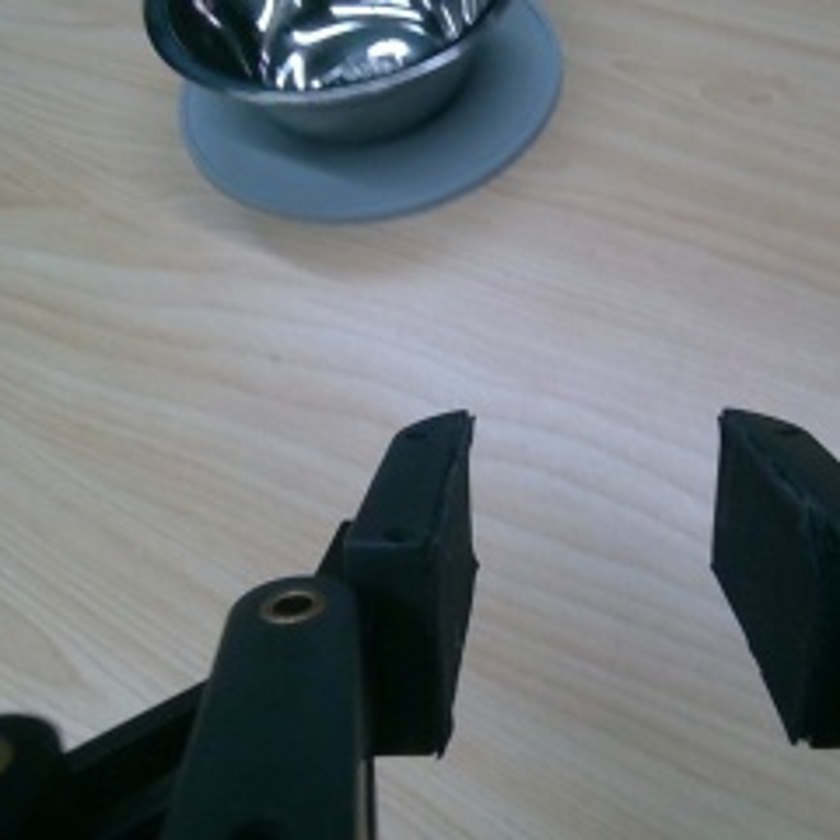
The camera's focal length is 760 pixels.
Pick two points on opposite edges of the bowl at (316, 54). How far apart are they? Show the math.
Physical size ≈ 10.3 cm
Edge pixels: (176, 71), (467, 71)
Apparent size = 467 − 176 = 291 px
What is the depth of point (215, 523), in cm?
23.4
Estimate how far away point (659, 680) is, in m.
0.207
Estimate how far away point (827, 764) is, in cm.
19.5
